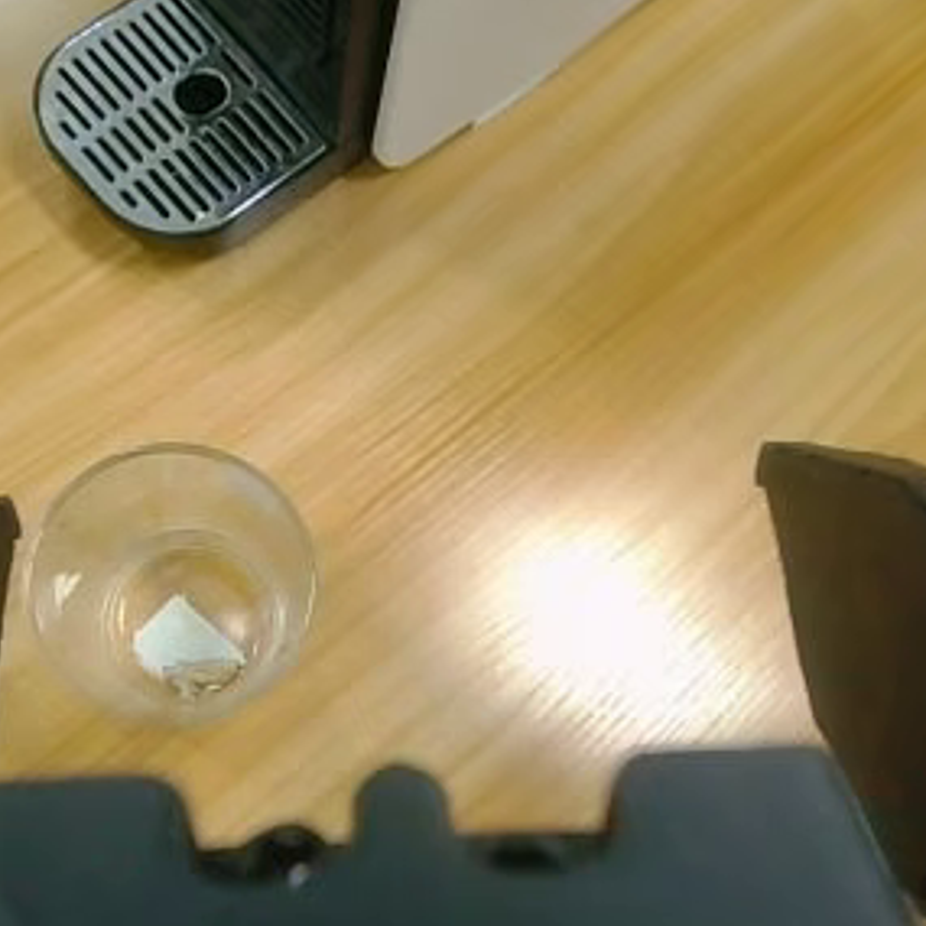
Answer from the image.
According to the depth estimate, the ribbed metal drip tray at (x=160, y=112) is 325 mm from the camera.
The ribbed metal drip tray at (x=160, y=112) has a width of 82 mm.
